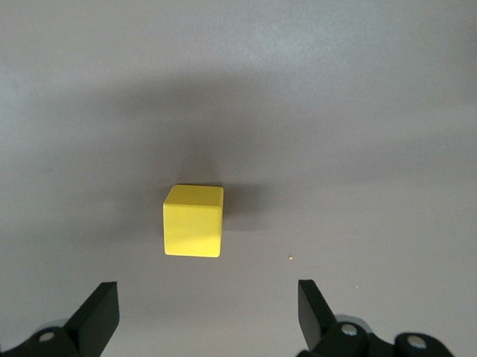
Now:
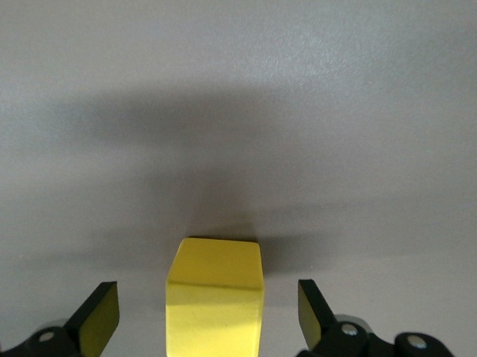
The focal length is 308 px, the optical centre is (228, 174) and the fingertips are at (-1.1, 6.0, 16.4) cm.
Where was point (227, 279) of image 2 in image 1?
[200, 203]
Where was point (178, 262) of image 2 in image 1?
[170, 196]
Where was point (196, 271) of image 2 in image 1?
[182, 200]
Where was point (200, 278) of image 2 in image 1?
[183, 203]
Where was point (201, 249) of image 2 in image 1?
[185, 190]
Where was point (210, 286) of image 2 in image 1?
[189, 206]
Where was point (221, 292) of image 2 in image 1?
[196, 209]
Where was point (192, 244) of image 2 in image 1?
[179, 188]
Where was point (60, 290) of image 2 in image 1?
[95, 220]
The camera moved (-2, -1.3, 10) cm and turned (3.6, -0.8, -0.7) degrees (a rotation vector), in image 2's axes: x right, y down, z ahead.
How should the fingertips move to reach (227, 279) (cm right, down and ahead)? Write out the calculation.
Same point in image 1: (200, 203)
Lens distortion: small
Corrected for the turn = (200, 203) rotated by (-3.6, 0.8, 0.7) degrees = (204, 222)
Shift in y = 222 − 279 = -57 px
Pixels from centre = 222 − 174 = 48 px
Depth = (focal length × move down − pixels from centre × move ahead) ÷ shift = (308 × (-1.3) − 48 × 10) ÷ (-57) = (-400.4 − 480) ÷ (-57) = -880.4 ÷ (-57) = 15.4 cm
Right of the camera = (x − centre x) × depth ÷ focal length = (227 − 228) × 15.4 ÷ 308 = -0.1 cm
Down from the camera = (y − centre y) × depth ÷ focal length = (279 − 174) × 15.4 ÷ 308 = 5.2 cm
From the fingertips = (right, down, depth) − fingertips = (-0.1, 5.2, 15.4) − (-1.1, 6.0, 16.4) = (1.0, -0.8, -1.0) cm
Between the fingers? yes
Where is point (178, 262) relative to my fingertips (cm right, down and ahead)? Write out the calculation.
Same point in image 1: (170, 196)
Lens distortion: small
Corrected for the turn = (170, 196) rotated by (-3.6, 0.8, 0.7) degrees = (174, 215)
Shift in y = 215 − 262 = -47 px
Pixels from centre = 215 − 174 = 41 px
Depth = (focal length × move down − pixels from centre × move ahead) ÷ shift = (308 × (-1.3) − 41 × 10) ÷ (-47) = (-400.4 − 410) ÷ (-47) = -810.4 ÷ (-47) = 17.2 cm
Right of the camera = (x − centre x) × depth ÷ focal length = (178 − 228) × 17.2 ÷ 308 = -2.8 cm
Down from the camera = (y − centre y) × depth ÷ focal length = (262 − 174) × 17.2 ÷ 308 = 4.9 cm
From the fingertips = (right, down, depth) − fingertips = (-2.8, 4.9, 17.2) − (-1.1, 6.0, 16.4) = (-1.7, -1.1, 0.8) cm
Between the fingers? maybe
